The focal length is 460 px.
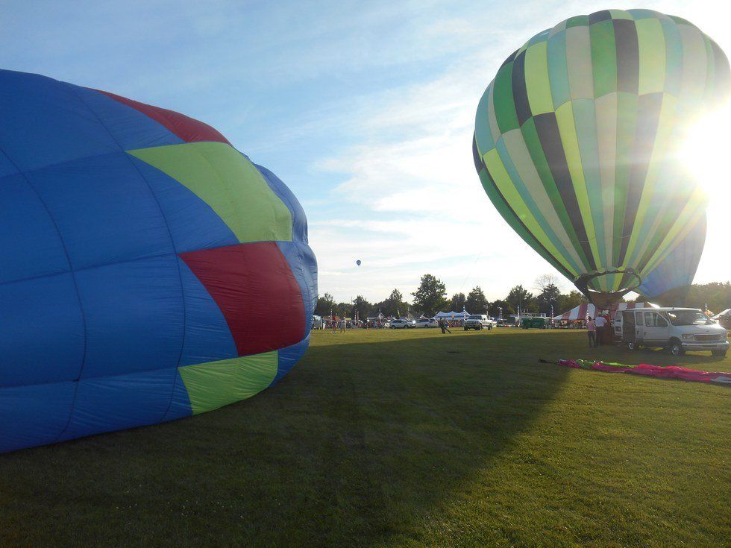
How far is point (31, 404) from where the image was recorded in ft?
14.4

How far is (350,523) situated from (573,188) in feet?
43.7

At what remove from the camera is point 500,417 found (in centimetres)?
585

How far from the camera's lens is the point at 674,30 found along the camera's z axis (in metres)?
13.9

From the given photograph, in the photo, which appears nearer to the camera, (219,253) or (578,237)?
(219,253)

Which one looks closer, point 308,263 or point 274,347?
point 274,347

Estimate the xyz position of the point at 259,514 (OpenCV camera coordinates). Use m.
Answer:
(-0.74, 1.68, 3.22)

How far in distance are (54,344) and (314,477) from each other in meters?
2.80

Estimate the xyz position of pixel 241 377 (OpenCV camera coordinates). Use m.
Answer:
(-1.69, 1.41, 6.28)

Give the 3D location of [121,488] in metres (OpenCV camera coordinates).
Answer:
(-1.93, 1.70, 3.65)

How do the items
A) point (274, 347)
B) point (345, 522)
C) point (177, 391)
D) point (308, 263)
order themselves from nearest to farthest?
1. point (345, 522)
2. point (177, 391)
3. point (274, 347)
4. point (308, 263)

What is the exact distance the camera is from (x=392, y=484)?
374cm

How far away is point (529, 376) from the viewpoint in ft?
30.4

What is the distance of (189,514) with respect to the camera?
127 inches

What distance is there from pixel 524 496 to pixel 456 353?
36.8ft

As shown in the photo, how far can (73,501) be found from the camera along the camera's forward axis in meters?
3.43

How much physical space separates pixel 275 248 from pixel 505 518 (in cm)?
486

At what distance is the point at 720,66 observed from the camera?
47.0 ft

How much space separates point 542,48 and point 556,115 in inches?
93.5

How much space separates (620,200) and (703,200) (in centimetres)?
357

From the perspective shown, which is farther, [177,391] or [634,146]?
[634,146]

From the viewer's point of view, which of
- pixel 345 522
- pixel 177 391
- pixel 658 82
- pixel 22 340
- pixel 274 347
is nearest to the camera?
pixel 345 522

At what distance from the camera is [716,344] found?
519 inches
